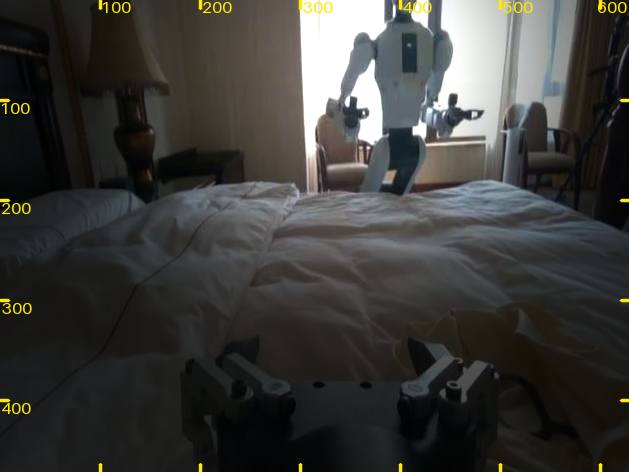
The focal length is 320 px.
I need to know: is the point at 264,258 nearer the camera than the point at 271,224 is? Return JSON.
{"value": true}
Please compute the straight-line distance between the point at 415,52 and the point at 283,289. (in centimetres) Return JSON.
{"value_cm": 131.9}
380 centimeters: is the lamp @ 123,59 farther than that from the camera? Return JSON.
{"value": false}
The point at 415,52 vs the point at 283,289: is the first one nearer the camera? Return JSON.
{"value": false}
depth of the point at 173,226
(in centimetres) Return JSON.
{"value_cm": 86.4}
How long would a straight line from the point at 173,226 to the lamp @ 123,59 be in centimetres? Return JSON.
{"value_cm": 121.3}
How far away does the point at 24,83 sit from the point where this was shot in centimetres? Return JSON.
{"value_cm": 134.9}
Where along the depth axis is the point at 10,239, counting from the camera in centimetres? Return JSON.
{"value_cm": 84.4}
